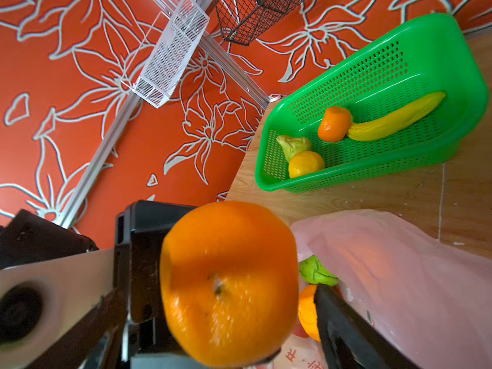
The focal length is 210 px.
What's the depth to the round orange toy fruit at (229, 284)?
Answer:
Maybe 8.9 cm.
With respect to the gripper, is the round yellow fruit at (305, 163) located on the left or on the right?
Answer:
right
What is the lateral distance, with direction, from the gripper tips to the round orange toy fruit at (229, 284)?
Answer:
Should be 0.5 cm right.
find the forward offset of the round yellow fruit at (305, 163) from the fingertips along the approach axis
Answer:
Approximately 34.1 cm.
